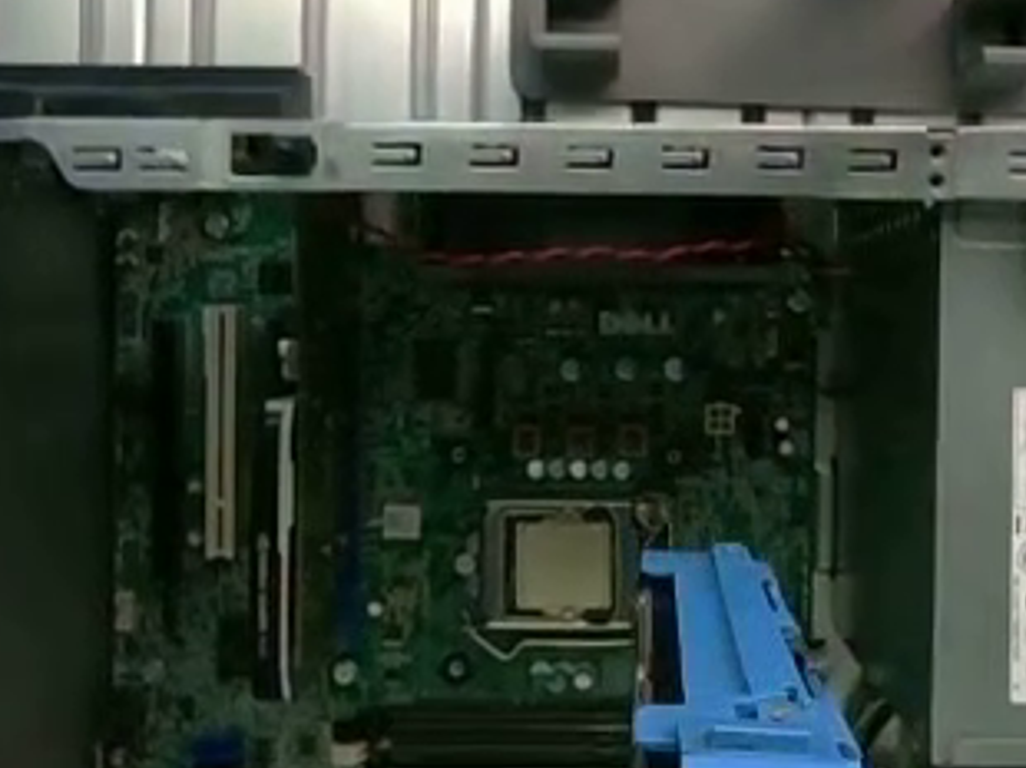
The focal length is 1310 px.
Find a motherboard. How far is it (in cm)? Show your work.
Position in the image: (402, 468)
Edges: (118, 546), (816, 559)
Size in the image = √((816 - 118)² + (559 - 546)²) = 698 px
Physical size ≈ 24.2 cm
Distance = focal length · physical size / size in the image = 1310 · 24.2 / 698 = 45.4 cm
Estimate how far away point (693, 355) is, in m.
0.46
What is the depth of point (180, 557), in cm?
44.9
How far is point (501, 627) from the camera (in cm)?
45.4
